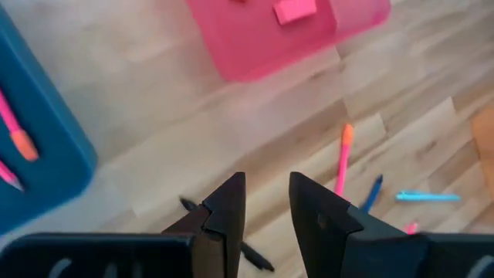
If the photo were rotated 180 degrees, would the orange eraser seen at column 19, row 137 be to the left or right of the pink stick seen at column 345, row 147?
right
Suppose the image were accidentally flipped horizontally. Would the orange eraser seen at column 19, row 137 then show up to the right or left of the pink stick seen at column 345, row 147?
right
